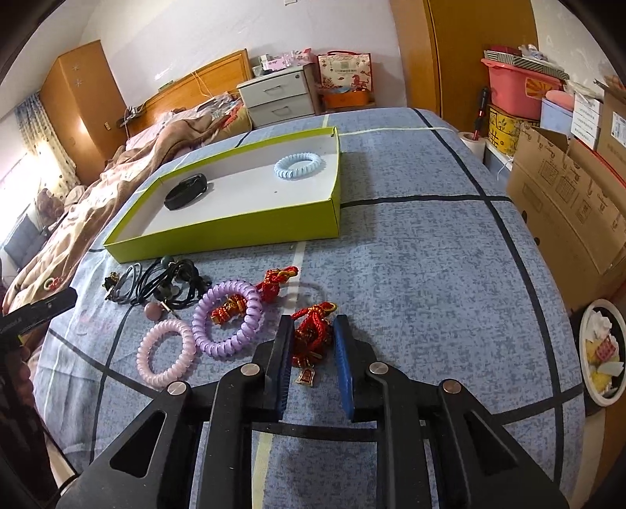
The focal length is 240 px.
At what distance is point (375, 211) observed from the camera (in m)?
0.178

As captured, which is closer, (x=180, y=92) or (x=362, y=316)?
(x=362, y=316)

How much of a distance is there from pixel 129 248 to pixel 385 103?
1824mm

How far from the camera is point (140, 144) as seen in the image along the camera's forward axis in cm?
140.0

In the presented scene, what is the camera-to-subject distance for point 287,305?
14.4 centimetres

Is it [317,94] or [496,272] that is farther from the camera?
[317,94]

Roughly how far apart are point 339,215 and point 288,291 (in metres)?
0.069

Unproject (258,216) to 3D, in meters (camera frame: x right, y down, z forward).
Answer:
(-0.037, -0.032, 0.161)

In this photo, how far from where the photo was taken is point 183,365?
124 mm

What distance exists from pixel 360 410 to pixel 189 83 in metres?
2.169

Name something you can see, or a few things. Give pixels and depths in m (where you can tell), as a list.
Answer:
- light-blue coil hair tie [299, 165]
- lime-green box [235, 235]: 0.177 m
- black wristband [187, 192]: 0.261 m
- red knotted cord ornament [311, 337]
- purple coil tie [229, 319]
- pink coil tie [166, 352]

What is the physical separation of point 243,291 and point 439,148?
251mm

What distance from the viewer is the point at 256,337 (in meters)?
0.133

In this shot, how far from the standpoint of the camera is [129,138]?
1.636m

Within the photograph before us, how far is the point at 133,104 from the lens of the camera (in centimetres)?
148.8

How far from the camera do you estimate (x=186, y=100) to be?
1.437m

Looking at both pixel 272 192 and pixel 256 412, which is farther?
pixel 272 192

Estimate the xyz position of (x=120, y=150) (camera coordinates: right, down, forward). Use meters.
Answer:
(-1.762, -1.034, 1.515)
